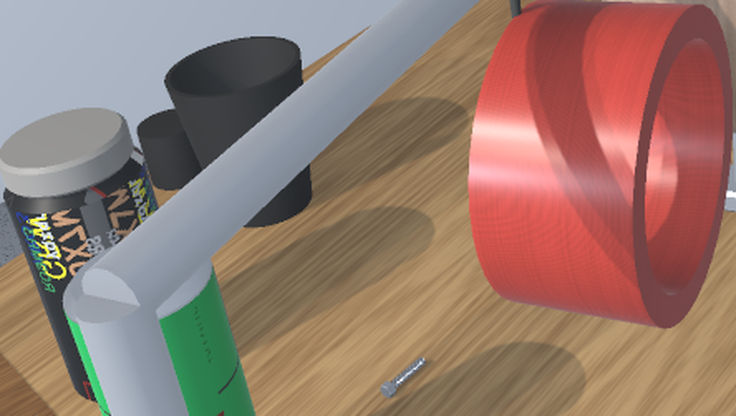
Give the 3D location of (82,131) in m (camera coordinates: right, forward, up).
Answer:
(-0.127, 0.536, 0.034)

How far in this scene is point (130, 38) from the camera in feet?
9.400

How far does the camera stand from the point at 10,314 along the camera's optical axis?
668 millimetres

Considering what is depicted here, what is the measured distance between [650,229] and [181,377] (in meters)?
0.164

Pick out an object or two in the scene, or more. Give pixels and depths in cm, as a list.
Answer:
- cylinder (168, 151): 74.3 cm

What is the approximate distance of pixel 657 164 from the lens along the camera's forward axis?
1.331 ft

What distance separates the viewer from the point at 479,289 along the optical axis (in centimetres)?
61.0

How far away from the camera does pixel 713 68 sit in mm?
380

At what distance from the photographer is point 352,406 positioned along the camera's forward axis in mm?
550

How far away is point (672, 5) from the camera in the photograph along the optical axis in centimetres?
35.0

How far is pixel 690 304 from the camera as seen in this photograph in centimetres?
38.1

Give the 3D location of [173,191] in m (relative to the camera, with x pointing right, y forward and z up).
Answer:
(-0.121, 0.756, 0.010)
